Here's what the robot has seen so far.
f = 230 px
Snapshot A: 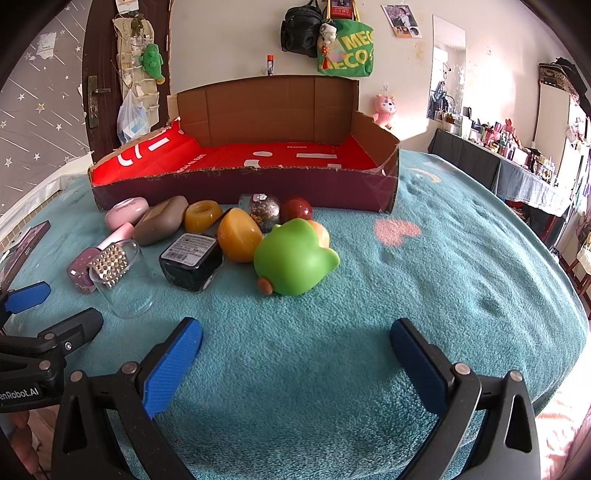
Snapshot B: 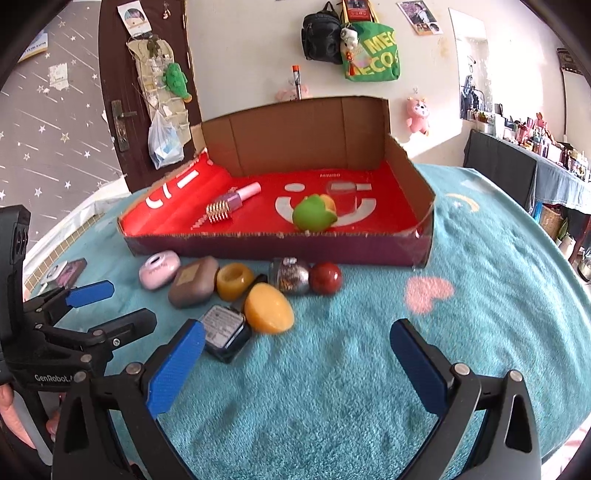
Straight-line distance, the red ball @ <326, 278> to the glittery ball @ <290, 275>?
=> Around 27 mm.
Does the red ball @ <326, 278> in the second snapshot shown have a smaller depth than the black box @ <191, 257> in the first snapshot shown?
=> No.
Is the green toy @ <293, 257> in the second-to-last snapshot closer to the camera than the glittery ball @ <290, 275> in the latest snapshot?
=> Yes.
